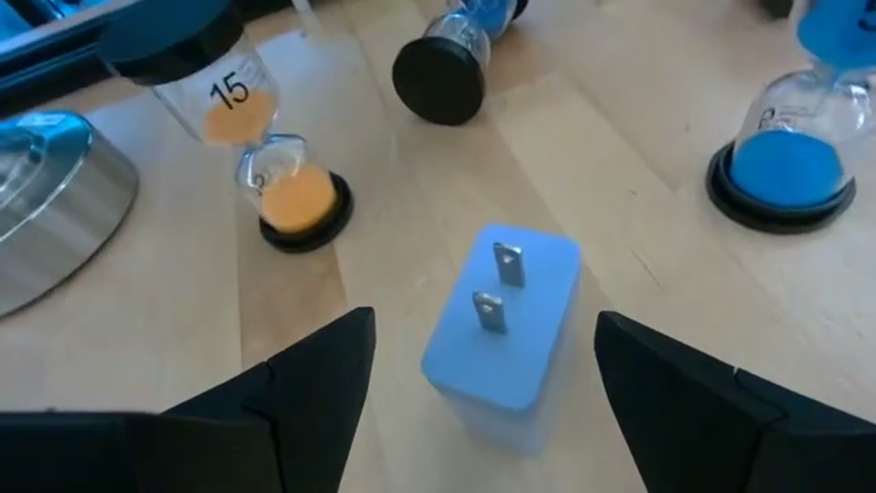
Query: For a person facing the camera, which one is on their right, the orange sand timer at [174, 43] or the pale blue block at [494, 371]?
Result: The orange sand timer.
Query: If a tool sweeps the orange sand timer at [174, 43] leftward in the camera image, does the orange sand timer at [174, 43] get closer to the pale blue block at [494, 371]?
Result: No.
